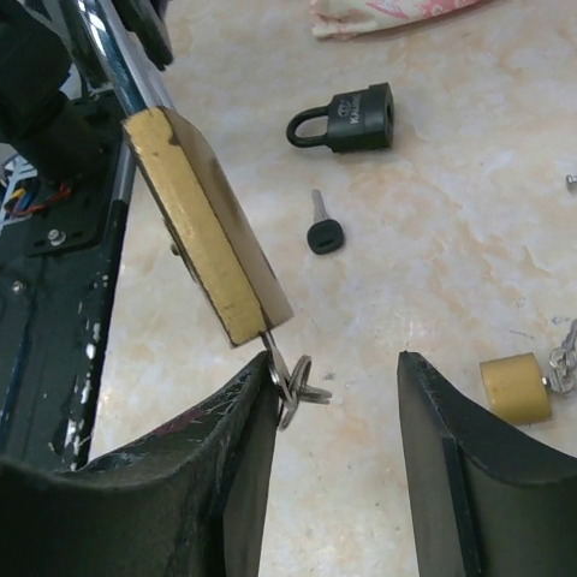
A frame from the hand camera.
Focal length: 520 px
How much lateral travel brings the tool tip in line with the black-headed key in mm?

The side-to-side move that centers the gripper on the black-headed key is 18 millimetres to the left.

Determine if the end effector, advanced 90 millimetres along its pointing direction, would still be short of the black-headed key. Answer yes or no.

Yes.

